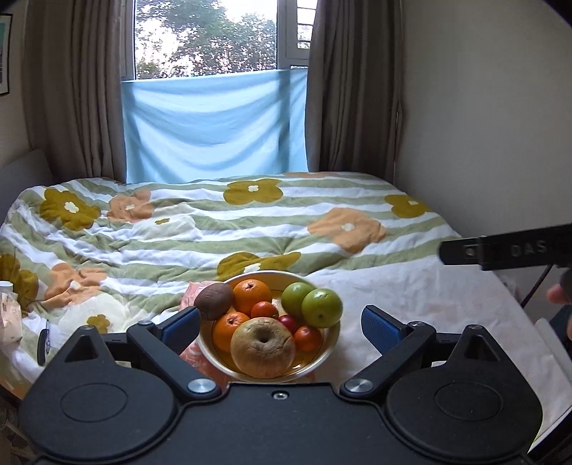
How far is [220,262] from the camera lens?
0.821m

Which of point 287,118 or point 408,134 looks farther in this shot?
point 287,118

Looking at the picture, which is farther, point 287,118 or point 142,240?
point 287,118

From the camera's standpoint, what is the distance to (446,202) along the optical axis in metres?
1.130

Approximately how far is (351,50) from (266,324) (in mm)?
1498

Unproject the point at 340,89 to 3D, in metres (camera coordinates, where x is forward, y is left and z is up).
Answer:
(1.281, -0.340, 0.891)

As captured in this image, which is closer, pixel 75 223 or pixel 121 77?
pixel 75 223

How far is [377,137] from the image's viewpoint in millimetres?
1473

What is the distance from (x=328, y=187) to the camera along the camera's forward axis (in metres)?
1.230

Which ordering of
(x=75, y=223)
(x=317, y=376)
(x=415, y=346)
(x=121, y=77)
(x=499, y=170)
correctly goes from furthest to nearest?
1. (x=121, y=77)
2. (x=75, y=223)
3. (x=499, y=170)
4. (x=317, y=376)
5. (x=415, y=346)

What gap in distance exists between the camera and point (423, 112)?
1141 millimetres

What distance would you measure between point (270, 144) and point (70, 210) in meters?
1.192

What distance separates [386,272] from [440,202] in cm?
96.0

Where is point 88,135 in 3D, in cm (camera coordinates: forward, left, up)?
(109.2, 106.6, 63.0)

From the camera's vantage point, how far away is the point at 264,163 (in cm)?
162.0

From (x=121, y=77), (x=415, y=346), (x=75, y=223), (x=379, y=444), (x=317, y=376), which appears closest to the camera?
(x=379, y=444)

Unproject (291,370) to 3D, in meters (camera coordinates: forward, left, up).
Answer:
(0.311, -0.014, -0.153)

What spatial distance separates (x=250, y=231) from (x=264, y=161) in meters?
0.822

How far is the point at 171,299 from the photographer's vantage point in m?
0.670

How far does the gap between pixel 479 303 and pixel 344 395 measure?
50.9 cm

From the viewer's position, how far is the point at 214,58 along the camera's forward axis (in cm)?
121.6

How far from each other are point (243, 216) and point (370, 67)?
1141mm

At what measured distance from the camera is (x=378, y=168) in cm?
157.2
